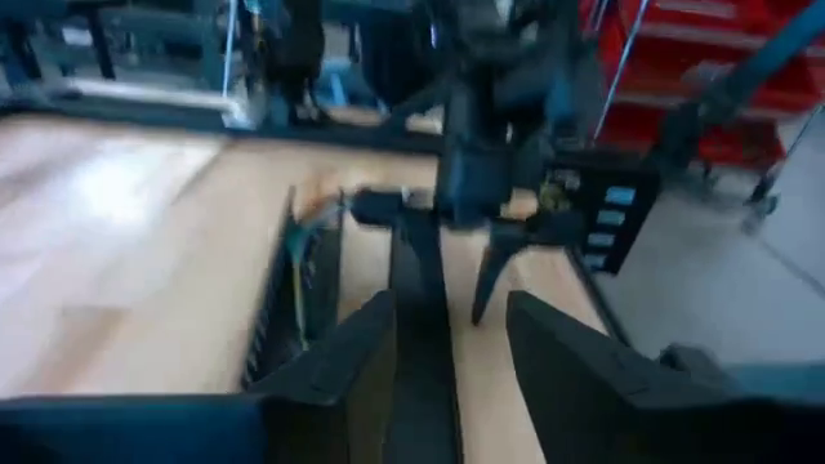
[INFO] Camera frame vertical offset sign from the tool axis for the black strip at (609, 321): Down
[INFO] fingertip-to-black strip at (609, 321) lateral offset: 6.3in right
[INFO] lens-to-black strip at (609, 321) distance: 14.6in
